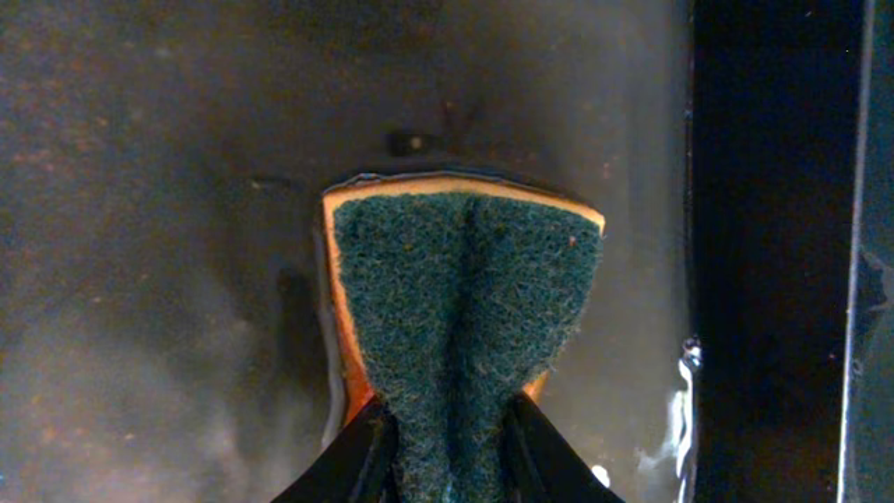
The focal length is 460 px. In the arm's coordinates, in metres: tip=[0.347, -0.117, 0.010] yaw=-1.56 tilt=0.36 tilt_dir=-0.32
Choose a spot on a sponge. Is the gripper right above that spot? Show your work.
Sponge: at (468, 308)
Going straight down, the gripper lands at: (447, 413)
Gap right in the image ≈ 0.003 m
Gap up in the image ≈ 0.024 m
Image right, in the arm's axes = (cos(yaw), sin(yaw)) = (cos(-1.56), sin(-1.56)) = (0.011, -1.000)
Image up, in the arm's axes = (-sin(yaw), cos(yaw)) = (1.000, 0.011)
Move = gap right × image right + gap up × image up = 0.003 × (0.011, -1.000) + 0.024 × (1.000, 0.011) = (0.024, -0.003) m
Target = tip + move = (0.347, -0.117) + (0.024, -0.003) = (0.371, -0.120) m
Distance to move = √(0.024² + (-0.003)²) = 0.024 m
Lined up (within 0.02 m)? 0.024 ≥ 0.02, so no
